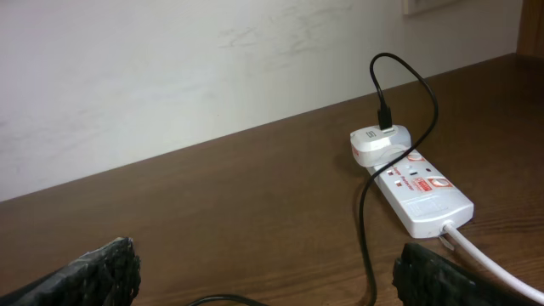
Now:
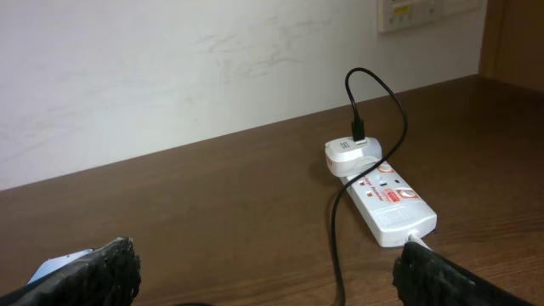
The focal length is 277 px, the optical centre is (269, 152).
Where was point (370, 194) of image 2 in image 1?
[399, 184]
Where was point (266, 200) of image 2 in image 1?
[292, 192]
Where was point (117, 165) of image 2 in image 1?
[147, 162]
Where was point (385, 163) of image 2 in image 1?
[415, 151]
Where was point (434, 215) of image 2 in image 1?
[471, 204]
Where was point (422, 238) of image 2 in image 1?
[458, 228]
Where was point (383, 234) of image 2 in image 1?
[415, 224]
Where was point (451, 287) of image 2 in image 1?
on the gripper
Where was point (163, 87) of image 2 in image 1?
[186, 85]
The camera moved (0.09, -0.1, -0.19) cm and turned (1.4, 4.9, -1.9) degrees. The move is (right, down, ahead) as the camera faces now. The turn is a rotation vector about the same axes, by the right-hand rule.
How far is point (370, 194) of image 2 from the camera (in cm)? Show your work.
Match in image 1: (399, 184)
Lens distortion: small
Corrected for the turn = (399, 184) rotated by (-1.4, -4.9, 1.9) degrees = (370, 193)
Parallax in y = 193 − 194 = -1 px, too small to triangulate
Depth by eye ≈ 32.5 cm
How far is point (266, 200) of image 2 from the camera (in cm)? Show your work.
Match in image 1: (292, 192)
Lens distortion: small
Corrected for the turn = (292, 192) rotated by (-1.4, -4.9, 1.9) degrees = (267, 199)
Parallax in x = 267 − 266 = 1 px, too small to triangulate
Depth by eye ≈ 39.9 cm
